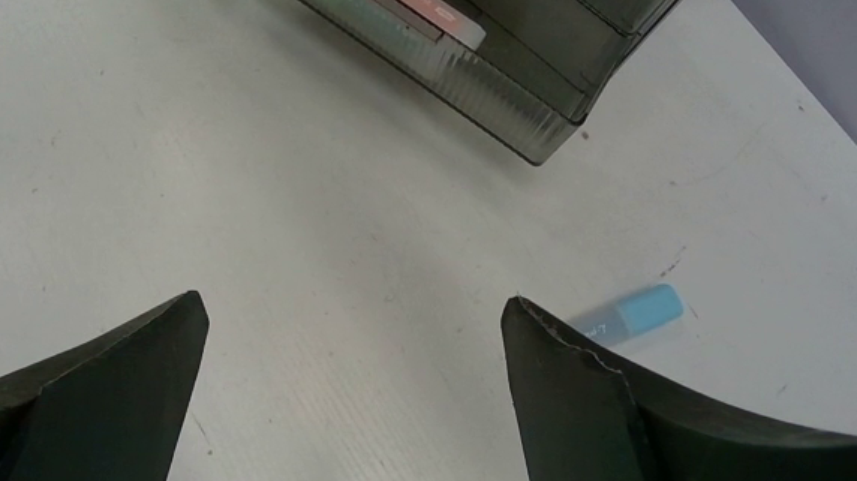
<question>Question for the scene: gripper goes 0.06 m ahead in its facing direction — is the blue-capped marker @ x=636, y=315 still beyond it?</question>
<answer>Yes</answer>
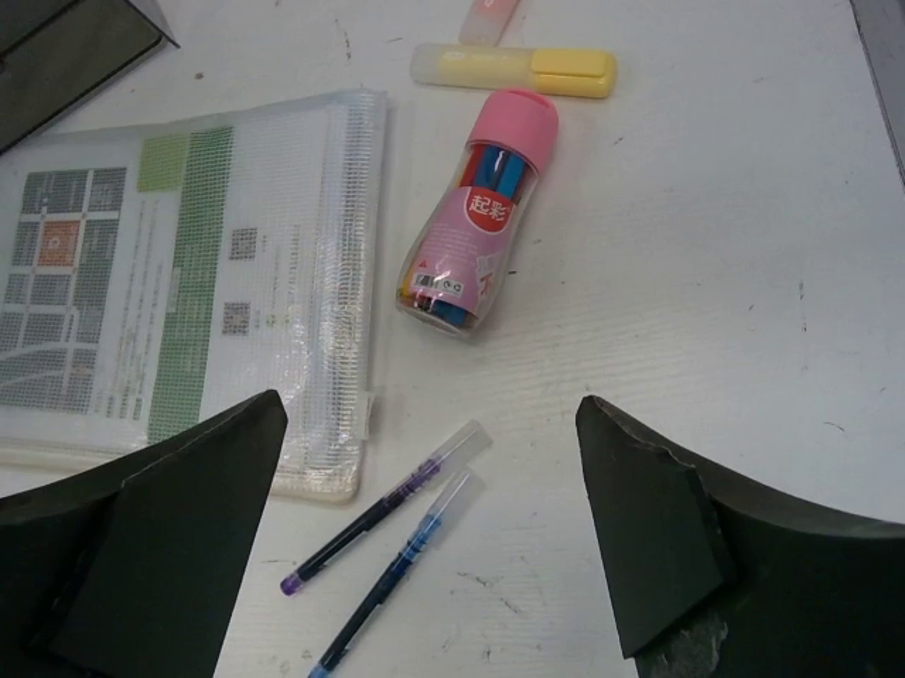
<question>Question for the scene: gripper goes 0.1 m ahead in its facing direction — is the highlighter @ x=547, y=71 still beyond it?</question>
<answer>Yes</answer>
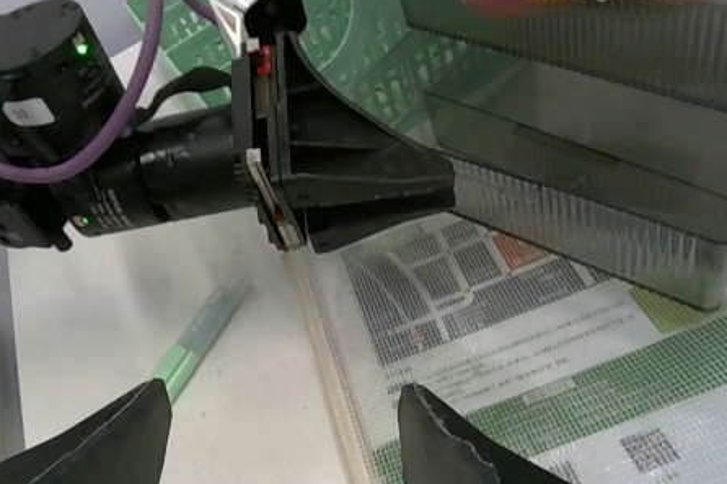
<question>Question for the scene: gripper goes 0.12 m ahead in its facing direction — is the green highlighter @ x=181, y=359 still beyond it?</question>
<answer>Yes</answer>
